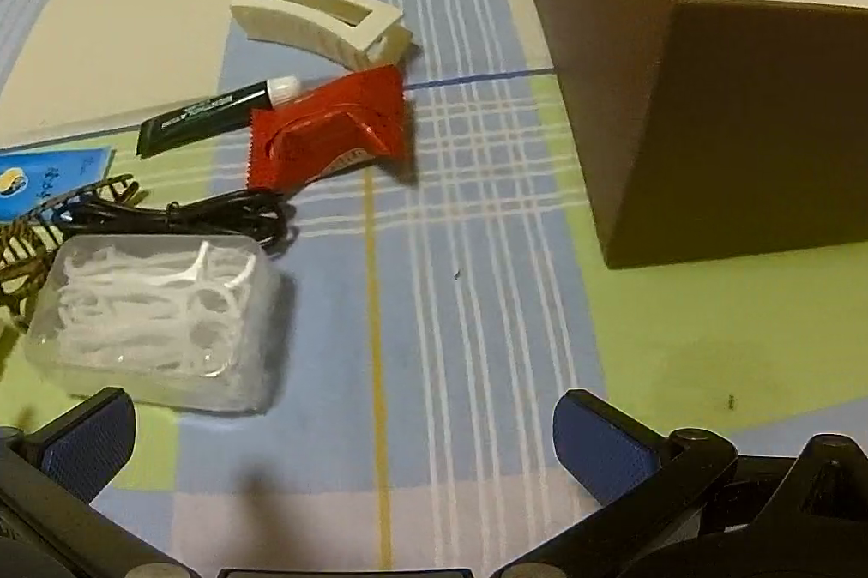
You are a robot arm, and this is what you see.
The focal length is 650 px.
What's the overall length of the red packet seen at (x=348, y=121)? 67mm
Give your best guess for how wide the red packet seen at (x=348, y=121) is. 34mm
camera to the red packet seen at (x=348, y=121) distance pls 244mm
